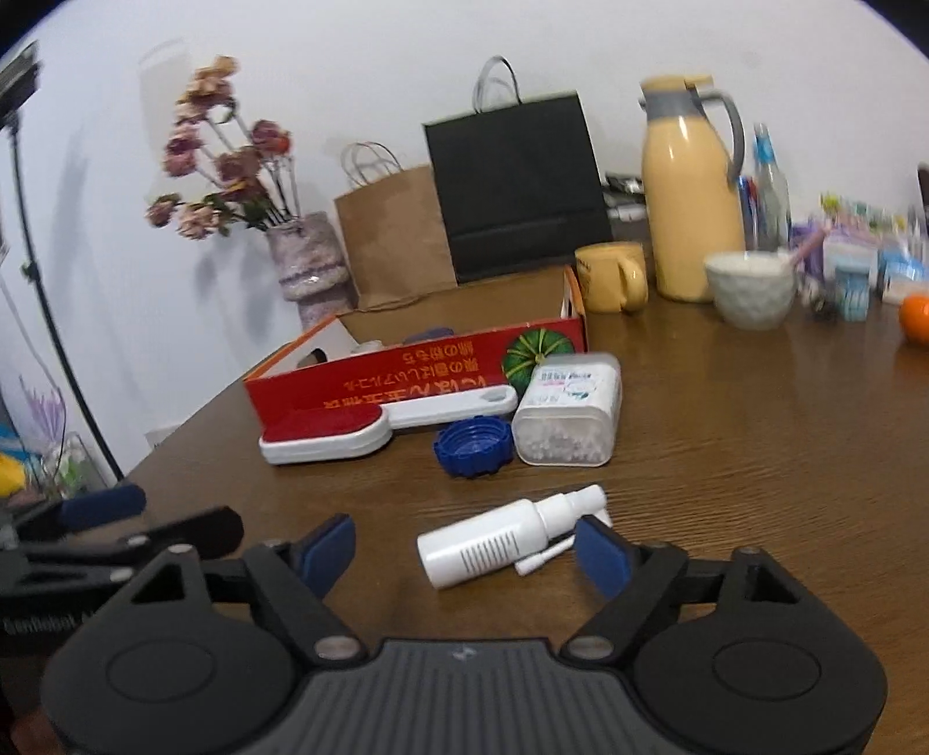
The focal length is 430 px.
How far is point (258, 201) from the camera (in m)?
0.625
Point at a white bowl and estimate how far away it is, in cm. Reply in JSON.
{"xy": [753, 287], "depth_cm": 35.1}
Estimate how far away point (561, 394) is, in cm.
27.0
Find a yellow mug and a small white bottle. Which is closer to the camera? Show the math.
Yellow mug: pixel (611, 271), depth ~ 50.2 cm
Small white bottle: pixel (475, 546), depth ~ 19.6 cm
Compare the depths: 19.6 < 50.2
Answer: small white bottle
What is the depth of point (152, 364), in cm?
102.8
